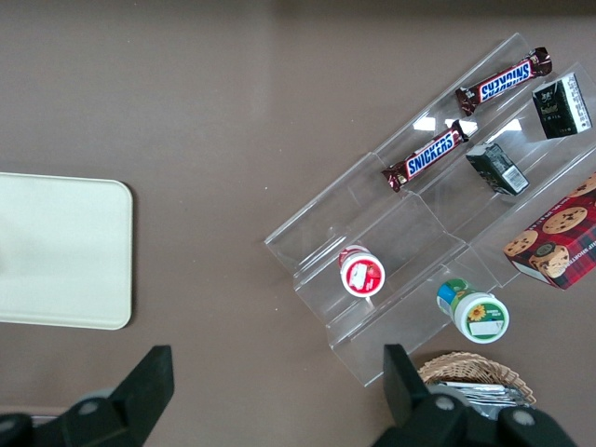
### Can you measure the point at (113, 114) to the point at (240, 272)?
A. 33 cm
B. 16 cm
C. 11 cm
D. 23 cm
A

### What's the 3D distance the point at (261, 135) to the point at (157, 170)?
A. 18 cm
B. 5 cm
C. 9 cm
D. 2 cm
A

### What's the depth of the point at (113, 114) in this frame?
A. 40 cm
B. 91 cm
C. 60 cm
C

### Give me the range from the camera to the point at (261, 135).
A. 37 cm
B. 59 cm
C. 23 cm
B

